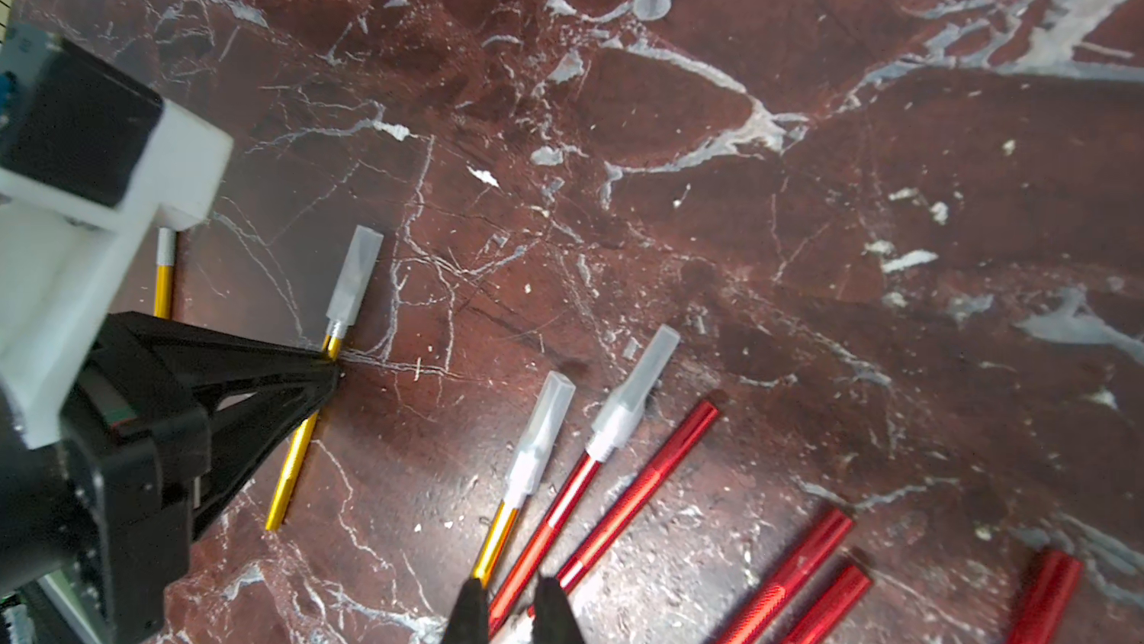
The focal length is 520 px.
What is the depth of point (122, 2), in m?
0.336
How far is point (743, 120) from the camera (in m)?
0.168
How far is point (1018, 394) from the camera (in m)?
0.135
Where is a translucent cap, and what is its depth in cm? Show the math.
Position in the image: (618, 420)
Edges: (592, 456), (676, 331)
Apparent size = √((676 − 592)² + (456 − 331)²) = 151 px
True size ≈ 4.8 cm
Distance from the camera = focal length × true size / apparent size = 520 × 4.8 / 151 = 16.5 cm
